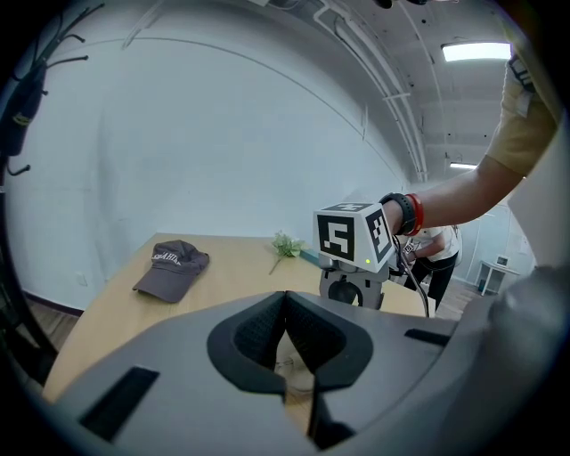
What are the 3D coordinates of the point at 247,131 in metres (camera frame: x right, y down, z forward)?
(-0.288, -0.715, 0.867)

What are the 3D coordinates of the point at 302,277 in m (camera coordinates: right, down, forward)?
(0.066, 0.203, 0.515)

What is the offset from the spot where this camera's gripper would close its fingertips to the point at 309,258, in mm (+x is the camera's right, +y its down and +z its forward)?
(121, 121, 601)

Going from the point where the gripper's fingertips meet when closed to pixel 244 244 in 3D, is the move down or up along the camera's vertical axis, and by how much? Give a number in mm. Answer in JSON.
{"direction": "down", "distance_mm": 56}

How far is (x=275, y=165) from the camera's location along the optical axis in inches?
41.20

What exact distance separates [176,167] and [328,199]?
1402 mm

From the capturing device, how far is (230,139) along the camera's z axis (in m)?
0.819

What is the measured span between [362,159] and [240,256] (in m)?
2.142

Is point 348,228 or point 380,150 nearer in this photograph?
point 348,228

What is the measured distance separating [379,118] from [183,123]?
3335 mm

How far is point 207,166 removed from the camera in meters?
0.782

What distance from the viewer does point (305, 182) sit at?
4.084 ft

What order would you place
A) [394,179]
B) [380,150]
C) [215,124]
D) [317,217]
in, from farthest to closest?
[394,179] → [380,150] → [215,124] → [317,217]

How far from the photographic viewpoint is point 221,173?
0.839m

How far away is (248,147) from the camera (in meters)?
0.900

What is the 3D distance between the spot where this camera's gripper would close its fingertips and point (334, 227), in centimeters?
7.5

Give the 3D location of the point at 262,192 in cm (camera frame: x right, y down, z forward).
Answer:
(-18.3, -26.6, 103.1)

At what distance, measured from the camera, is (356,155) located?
1.657m

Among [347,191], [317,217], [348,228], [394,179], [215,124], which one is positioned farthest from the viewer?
[394,179]

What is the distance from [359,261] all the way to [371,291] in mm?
75

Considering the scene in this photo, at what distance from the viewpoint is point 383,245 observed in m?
0.125

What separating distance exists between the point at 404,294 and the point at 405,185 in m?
4.842

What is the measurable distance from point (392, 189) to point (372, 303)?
368.5 cm

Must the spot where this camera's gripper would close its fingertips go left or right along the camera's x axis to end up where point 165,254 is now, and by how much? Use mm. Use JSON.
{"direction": "left", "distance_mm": 333}

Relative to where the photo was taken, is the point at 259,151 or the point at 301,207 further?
the point at 301,207

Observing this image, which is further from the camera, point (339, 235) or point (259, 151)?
point (259, 151)

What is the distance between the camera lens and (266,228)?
3.636ft
